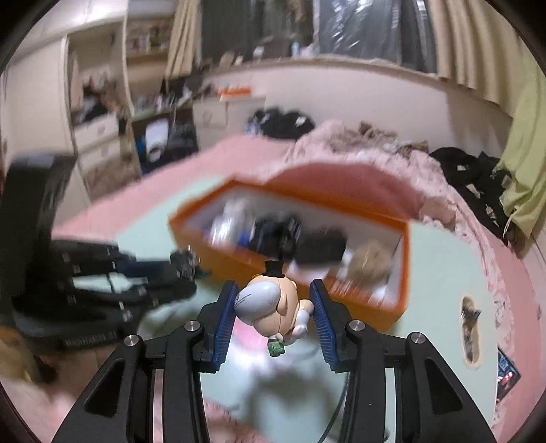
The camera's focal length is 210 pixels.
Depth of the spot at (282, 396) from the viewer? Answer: around 12.4 centimeters
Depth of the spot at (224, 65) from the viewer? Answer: around 146.1 centimeters
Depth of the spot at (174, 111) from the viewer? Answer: around 154.9 centimeters
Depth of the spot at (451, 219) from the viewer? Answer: around 50.3 centimeters
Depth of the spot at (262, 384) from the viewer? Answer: around 13.3 centimeters
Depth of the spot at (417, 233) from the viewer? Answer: around 27.3 centimeters
